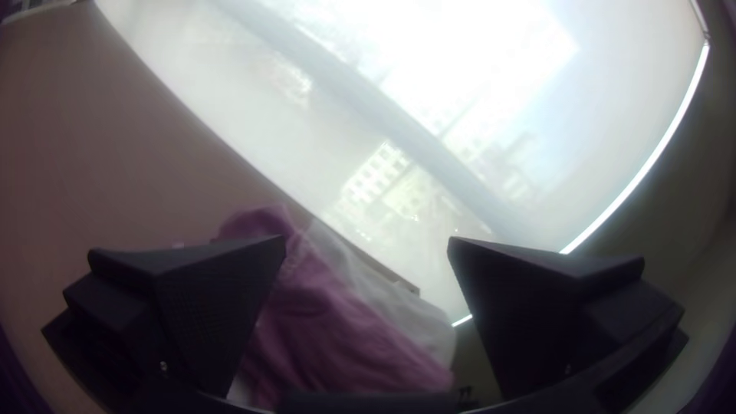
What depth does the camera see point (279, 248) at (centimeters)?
10.2 cm
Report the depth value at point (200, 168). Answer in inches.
13.0 in
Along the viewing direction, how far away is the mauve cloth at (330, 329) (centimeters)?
18.6 cm
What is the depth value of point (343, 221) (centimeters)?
48.4 cm
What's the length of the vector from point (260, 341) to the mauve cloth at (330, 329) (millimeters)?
58 mm
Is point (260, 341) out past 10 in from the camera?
no
